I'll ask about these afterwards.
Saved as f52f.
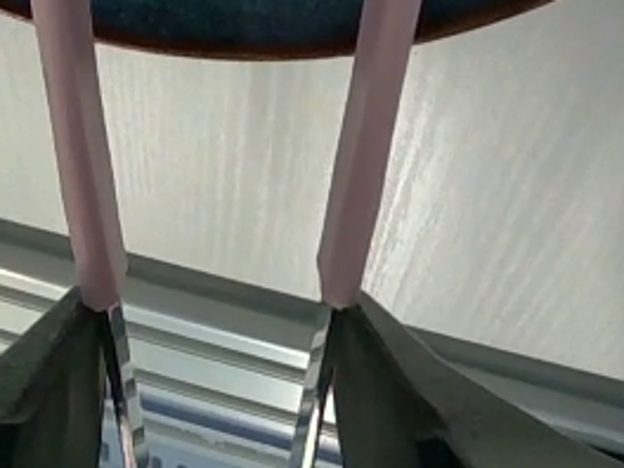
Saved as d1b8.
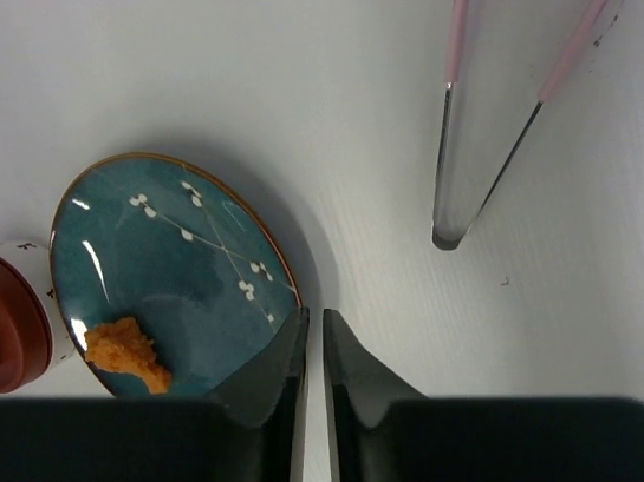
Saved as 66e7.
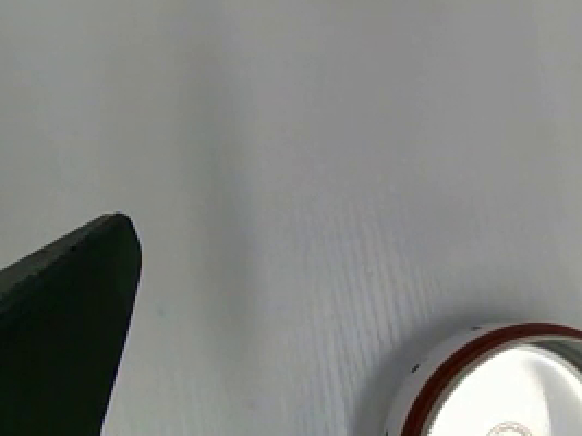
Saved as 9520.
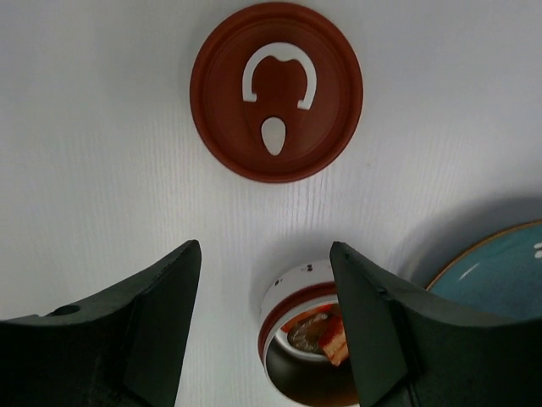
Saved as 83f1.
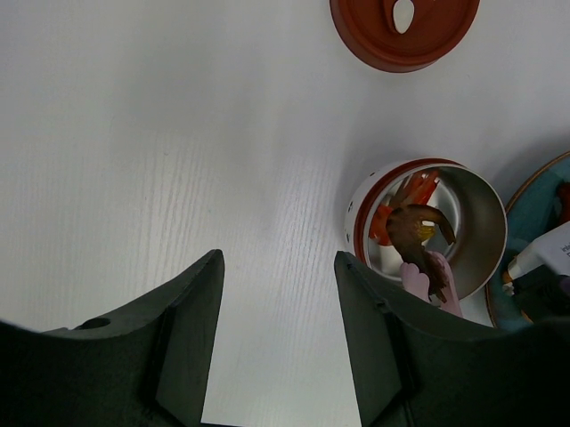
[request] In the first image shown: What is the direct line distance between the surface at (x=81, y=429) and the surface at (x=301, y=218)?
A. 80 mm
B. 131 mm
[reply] B
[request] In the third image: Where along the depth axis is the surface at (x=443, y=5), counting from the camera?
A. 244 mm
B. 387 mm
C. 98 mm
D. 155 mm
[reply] B
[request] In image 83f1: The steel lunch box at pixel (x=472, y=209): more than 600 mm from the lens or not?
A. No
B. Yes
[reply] A
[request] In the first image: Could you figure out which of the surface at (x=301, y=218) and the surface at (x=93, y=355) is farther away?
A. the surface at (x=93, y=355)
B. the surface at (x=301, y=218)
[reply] B
